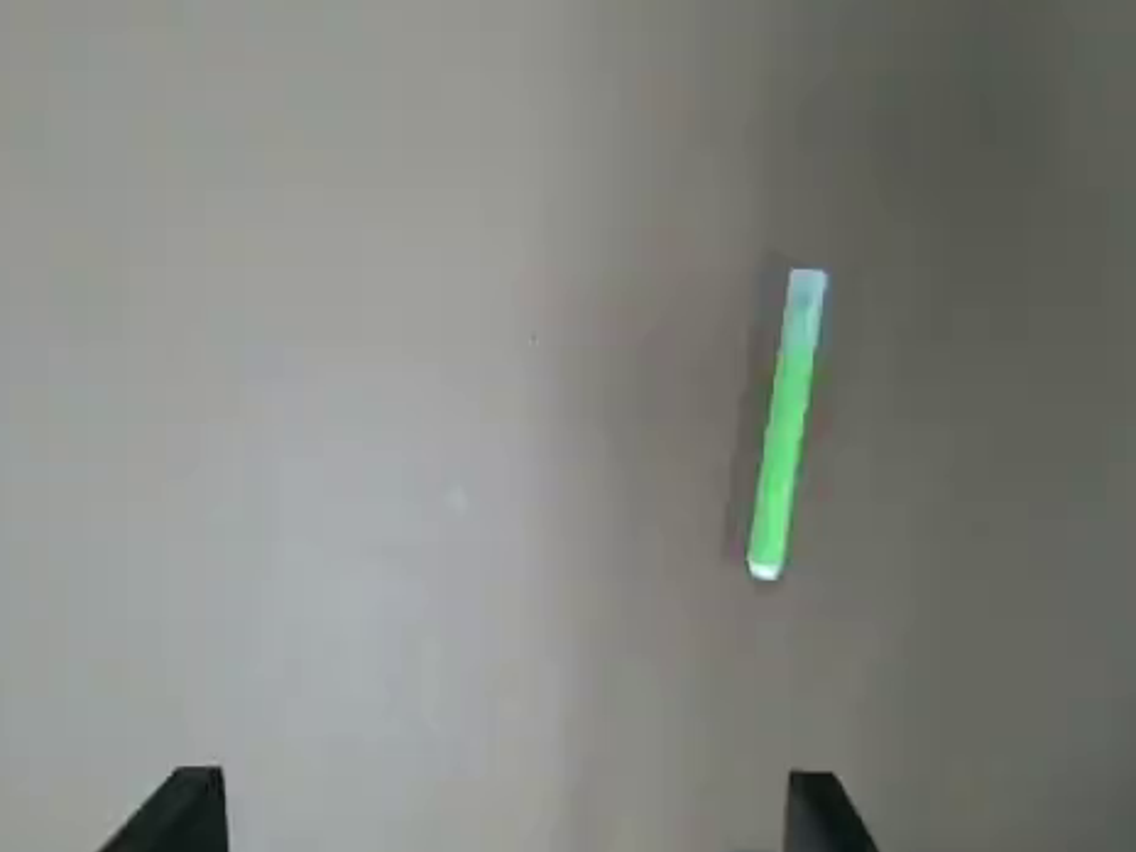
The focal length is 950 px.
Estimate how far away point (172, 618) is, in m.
0.433
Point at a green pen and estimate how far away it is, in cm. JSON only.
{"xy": [806, 285], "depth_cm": 40.1}
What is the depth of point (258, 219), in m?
0.402
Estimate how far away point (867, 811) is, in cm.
44.5
